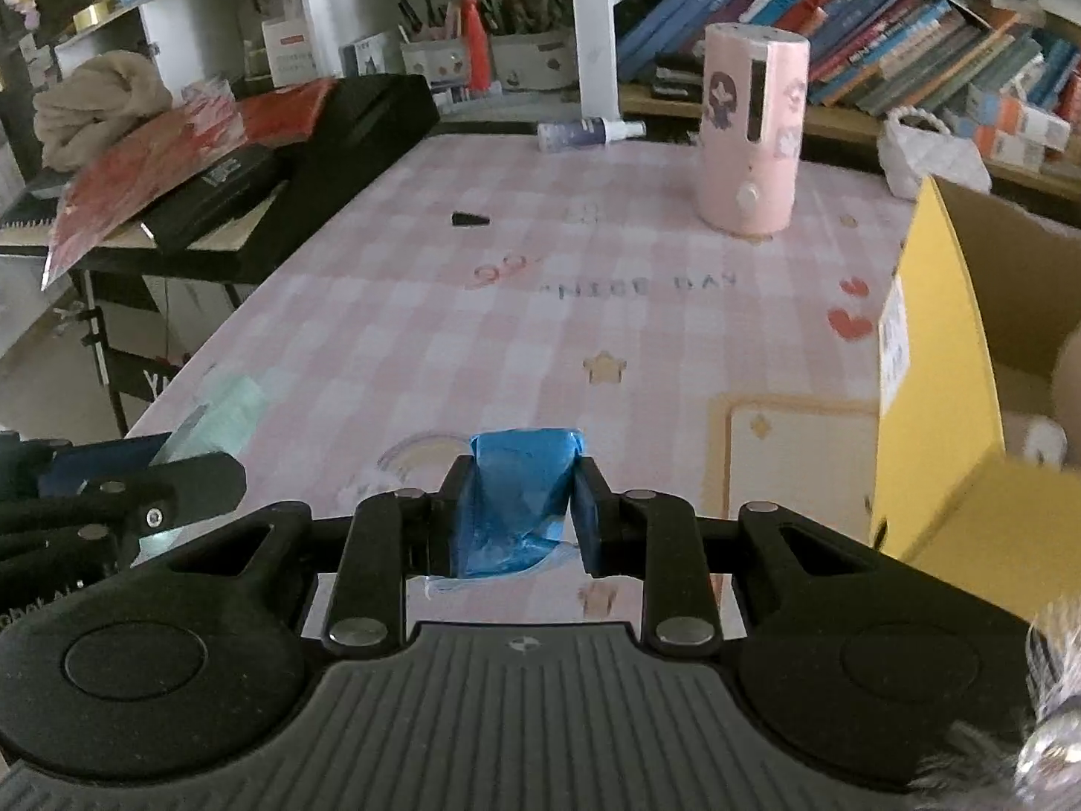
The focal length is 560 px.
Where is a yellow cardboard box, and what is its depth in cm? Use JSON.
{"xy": [933, 378], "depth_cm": 19.2}
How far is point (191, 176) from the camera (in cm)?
56.2
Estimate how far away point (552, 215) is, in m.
0.48
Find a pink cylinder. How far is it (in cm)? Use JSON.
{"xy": [754, 130], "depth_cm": 36.4}
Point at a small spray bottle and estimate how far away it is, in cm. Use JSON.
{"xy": [584, 134], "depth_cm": 57.1}
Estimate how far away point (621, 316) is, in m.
0.37
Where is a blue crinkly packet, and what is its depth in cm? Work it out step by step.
Location: (513, 500)
Opposite edges: (497, 576), (530, 429)
Size in the image = √((530 − 497)² + (576 − 429)²) = 151 px
Actual size ≈ 3.8 cm
Depth = focal length × actual size / size in the image = 560 × 3.8 / 151 = 14.1 cm
